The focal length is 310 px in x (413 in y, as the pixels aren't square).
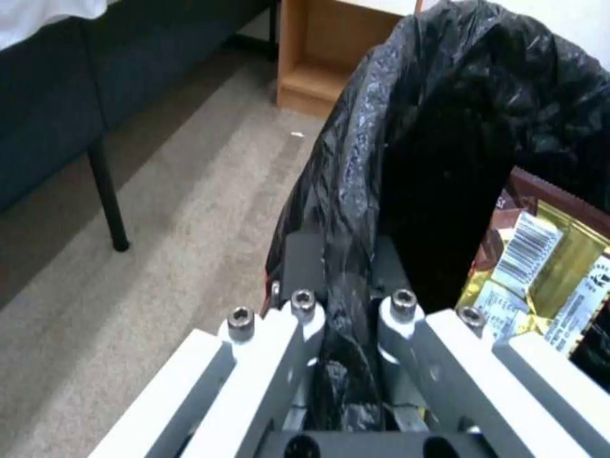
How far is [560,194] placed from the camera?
0.593 feet

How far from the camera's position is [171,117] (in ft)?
3.082

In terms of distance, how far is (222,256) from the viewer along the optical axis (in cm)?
61.4

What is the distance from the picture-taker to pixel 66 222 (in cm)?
62.5

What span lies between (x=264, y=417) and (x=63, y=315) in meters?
0.585

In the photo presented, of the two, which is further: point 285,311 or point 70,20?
point 70,20

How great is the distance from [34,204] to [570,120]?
33.76 inches

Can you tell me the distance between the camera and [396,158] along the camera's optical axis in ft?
0.573

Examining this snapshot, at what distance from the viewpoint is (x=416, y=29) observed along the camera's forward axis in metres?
0.135

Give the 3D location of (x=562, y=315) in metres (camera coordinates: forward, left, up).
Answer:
(0.196, -0.164, -0.041)

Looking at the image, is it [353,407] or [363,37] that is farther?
[363,37]

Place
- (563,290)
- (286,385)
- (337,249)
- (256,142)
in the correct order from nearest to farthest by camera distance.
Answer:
(286,385) → (337,249) → (563,290) → (256,142)

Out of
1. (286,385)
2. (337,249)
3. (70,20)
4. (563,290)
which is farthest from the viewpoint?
(70,20)

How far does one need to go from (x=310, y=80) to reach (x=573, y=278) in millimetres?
958

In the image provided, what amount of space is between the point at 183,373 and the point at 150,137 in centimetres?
91.1

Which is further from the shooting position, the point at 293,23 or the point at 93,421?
the point at 293,23

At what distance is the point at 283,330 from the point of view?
0.078 meters

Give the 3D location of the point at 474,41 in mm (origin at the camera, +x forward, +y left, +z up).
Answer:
(143, -79, 65)

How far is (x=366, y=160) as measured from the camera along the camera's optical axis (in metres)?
0.104

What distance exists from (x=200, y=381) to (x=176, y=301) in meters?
0.515

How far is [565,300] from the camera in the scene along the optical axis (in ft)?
0.637

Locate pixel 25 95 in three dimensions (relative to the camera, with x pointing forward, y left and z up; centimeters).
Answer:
(35.2, 31.9, 11.5)

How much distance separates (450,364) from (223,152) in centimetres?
84.0
